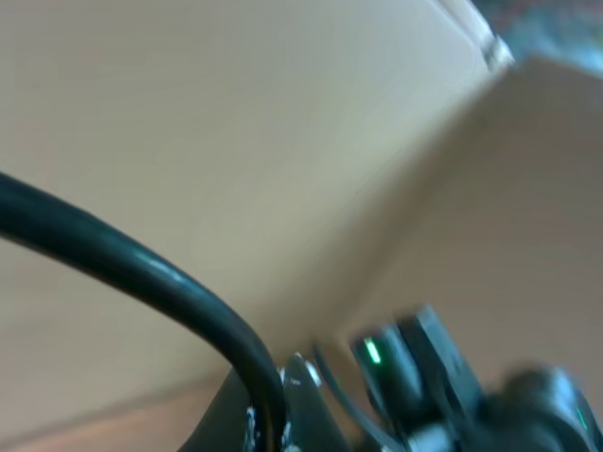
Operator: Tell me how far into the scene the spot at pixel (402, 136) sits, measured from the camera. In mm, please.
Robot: 758
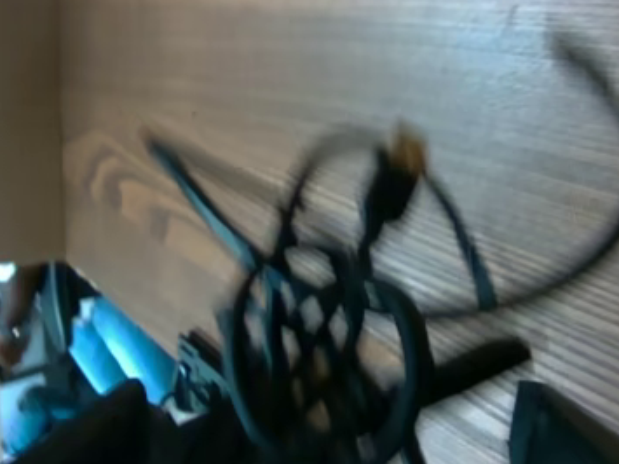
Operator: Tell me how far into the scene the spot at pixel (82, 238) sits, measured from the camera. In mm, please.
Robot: 878
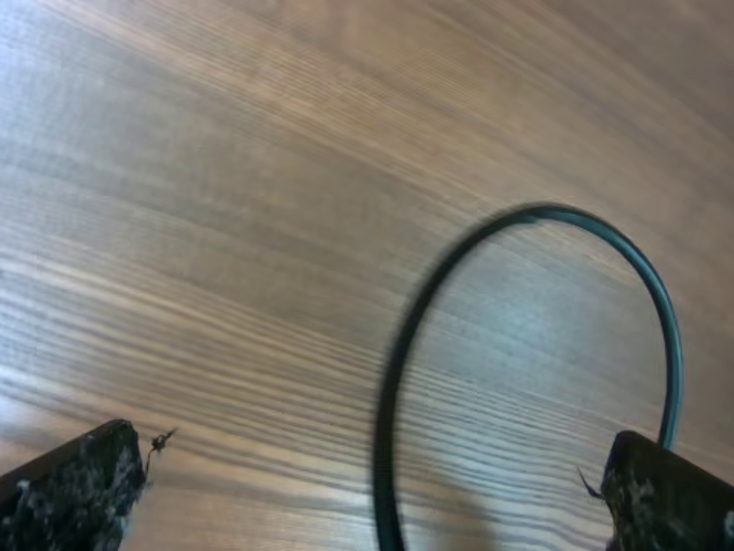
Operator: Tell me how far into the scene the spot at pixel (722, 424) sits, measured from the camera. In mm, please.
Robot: 503
